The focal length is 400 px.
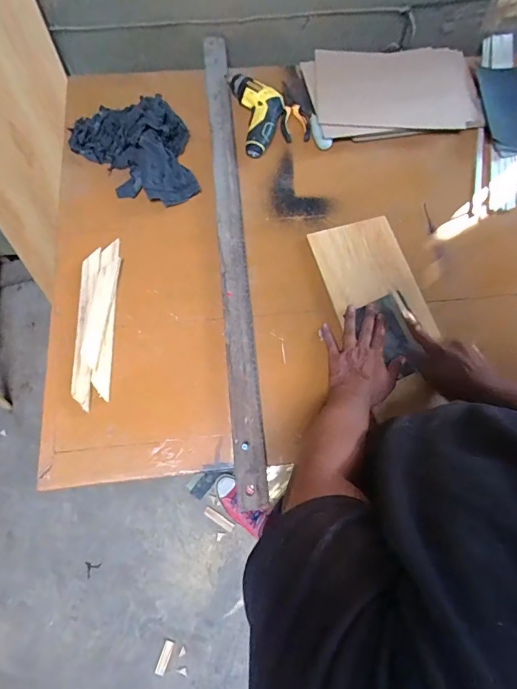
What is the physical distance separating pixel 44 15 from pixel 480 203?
0.963 metres

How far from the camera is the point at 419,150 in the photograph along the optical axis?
0.810 m

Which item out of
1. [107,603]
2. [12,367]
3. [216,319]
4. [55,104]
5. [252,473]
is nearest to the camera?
[252,473]

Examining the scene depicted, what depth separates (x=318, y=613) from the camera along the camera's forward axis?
17.5cm

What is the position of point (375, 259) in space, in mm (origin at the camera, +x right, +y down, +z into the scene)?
(210, -153, 725)

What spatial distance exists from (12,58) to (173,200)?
1.748 feet

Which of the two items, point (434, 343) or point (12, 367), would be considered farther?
point (12, 367)

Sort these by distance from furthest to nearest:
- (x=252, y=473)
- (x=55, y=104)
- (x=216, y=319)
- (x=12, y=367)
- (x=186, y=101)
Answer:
(x=12, y=367)
(x=55, y=104)
(x=186, y=101)
(x=216, y=319)
(x=252, y=473)

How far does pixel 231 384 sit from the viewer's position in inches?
25.58

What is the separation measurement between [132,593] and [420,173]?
4.575 feet

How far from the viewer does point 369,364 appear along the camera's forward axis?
24.66 inches

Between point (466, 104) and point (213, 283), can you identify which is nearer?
point (213, 283)

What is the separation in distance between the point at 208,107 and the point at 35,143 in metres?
0.514

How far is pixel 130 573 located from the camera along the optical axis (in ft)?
4.140

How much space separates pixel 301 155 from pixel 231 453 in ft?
1.957

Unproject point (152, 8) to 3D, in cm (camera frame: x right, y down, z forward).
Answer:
(-23.3, -73.6, 88.3)

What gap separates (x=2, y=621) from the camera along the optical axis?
120.2 centimetres

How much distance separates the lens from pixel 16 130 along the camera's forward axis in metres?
0.986

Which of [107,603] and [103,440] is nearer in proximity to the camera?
[103,440]

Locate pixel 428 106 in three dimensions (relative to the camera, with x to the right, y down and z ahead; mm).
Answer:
(356, -499, 845)

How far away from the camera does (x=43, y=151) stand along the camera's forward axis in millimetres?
1041

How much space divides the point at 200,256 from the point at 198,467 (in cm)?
36.0

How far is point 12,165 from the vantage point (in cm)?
106.1
